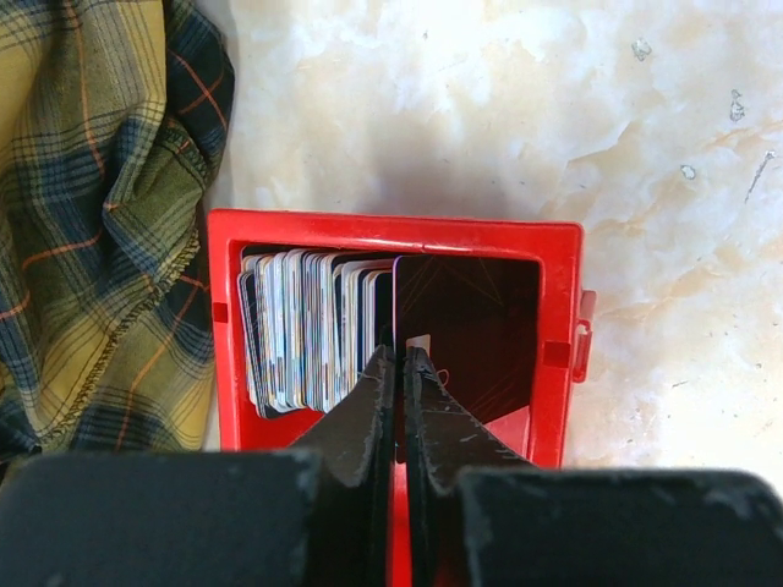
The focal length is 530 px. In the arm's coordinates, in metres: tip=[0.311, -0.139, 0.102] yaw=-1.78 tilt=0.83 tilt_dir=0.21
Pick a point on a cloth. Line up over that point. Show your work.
Cloth: at (51, 103)
Going straight down, the gripper lands at: (482, 315)
Gap right in the picture ~ -0.152 m
Gap up in the picture ~ 0.084 m
Picture right, in the arm's axes = (cos(yaw), sin(yaw)) = (cos(-1.78), sin(-1.78)) = (-0.208, -0.978)
Picture up, in the arm's axes = (-sin(yaw), cos(yaw)) = (0.978, -0.208)
Move = gap right * picture right + gap up * picture up = -0.152 * (-0.208, -0.978) + 0.084 * (0.978, -0.208) = (0.114, 0.131) m
New position = tip + move = (0.311, -0.139) + (0.114, 0.131) = (0.425, -0.008) m
Length of the move = sqrt(0.114**2 + 0.131**2) = 0.174 m
Already lined up (within 0.02 m)? 0.174 >= 0.02, so no
